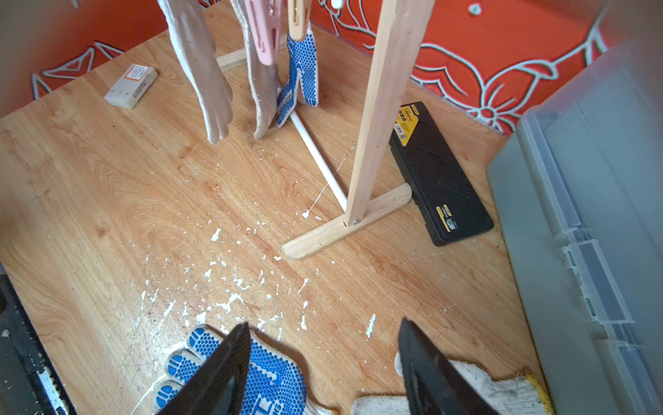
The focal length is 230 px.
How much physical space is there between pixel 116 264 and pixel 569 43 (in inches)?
28.44

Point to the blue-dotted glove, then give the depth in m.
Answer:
[265,381], 0.276 m

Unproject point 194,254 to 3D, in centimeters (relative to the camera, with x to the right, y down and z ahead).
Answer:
(-19.2, 7.2, 34.4)

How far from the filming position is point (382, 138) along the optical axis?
0.21 m

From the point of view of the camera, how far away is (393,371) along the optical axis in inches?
11.33

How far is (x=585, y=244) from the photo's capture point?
23.5 cm

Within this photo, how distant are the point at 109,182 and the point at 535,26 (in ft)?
2.35

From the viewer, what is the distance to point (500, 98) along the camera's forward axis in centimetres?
43.5

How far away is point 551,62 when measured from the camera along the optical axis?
0.36 metres

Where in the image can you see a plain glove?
(473,386)

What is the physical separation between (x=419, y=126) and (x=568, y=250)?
26.0cm

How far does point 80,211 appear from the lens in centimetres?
36.9

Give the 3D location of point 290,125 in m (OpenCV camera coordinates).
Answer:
(-0.066, -0.139, 0.447)

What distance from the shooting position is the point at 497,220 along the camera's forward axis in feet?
1.22

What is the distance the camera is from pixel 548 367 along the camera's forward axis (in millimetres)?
275

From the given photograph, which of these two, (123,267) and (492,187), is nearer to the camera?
(123,267)

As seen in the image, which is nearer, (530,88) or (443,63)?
(530,88)

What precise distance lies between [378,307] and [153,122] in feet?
1.66
